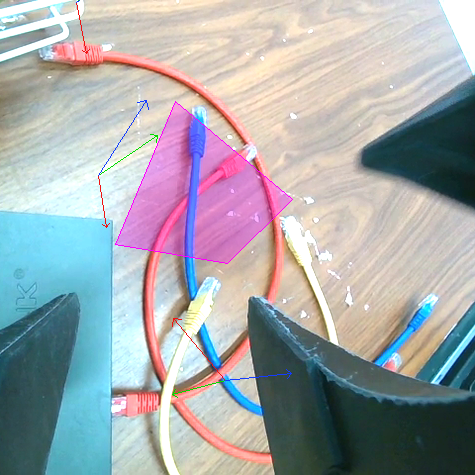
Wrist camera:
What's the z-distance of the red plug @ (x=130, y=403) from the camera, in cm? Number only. 23.9
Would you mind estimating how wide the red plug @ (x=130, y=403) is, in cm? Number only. 1.5
